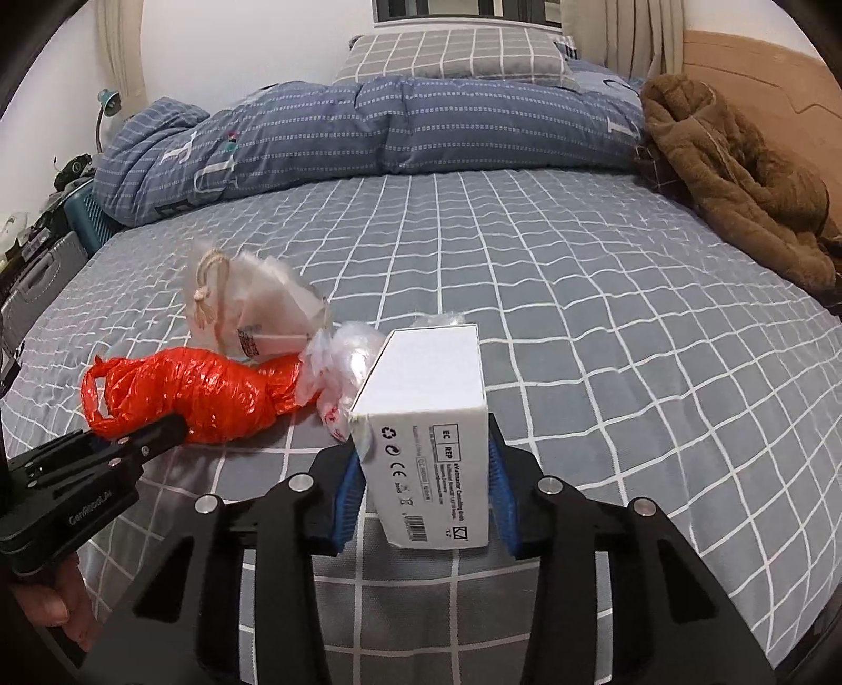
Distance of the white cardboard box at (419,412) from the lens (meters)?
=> About 0.090 m
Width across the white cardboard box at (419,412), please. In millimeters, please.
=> About 40 mm
